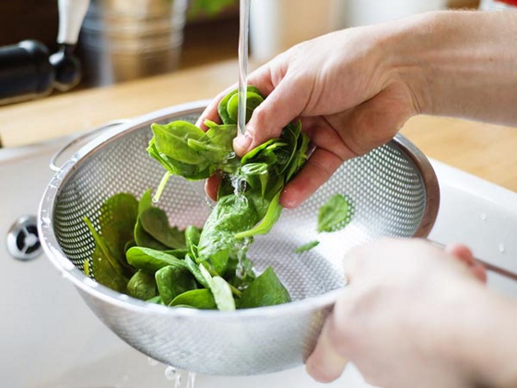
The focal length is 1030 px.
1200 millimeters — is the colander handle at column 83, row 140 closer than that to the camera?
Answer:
Yes
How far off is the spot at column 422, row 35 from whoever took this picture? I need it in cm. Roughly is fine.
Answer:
67 centimeters
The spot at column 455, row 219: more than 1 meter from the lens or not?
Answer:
No
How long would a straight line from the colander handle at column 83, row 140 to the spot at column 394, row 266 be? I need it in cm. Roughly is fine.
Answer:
33 centimeters
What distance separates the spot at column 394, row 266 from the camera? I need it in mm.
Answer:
514 millimeters
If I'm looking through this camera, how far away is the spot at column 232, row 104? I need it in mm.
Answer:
664 millimeters
